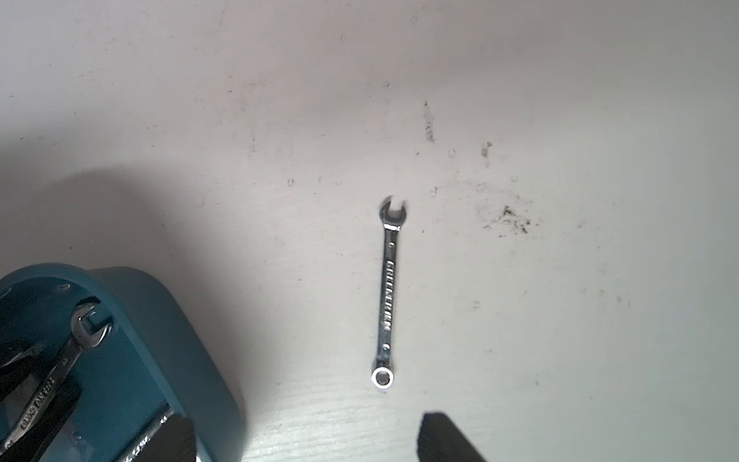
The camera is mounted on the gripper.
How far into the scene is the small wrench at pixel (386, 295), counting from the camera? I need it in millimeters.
It's about 226 mm away.
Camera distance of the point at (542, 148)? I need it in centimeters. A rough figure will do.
The depth is 22 cm.
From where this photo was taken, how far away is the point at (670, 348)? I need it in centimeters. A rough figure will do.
I'd say 23 cm.
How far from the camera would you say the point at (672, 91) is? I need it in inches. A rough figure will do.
It's 9 in away.
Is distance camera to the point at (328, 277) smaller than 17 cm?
no
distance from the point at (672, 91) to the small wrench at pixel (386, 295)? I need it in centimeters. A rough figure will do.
Somewhere around 18 cm.
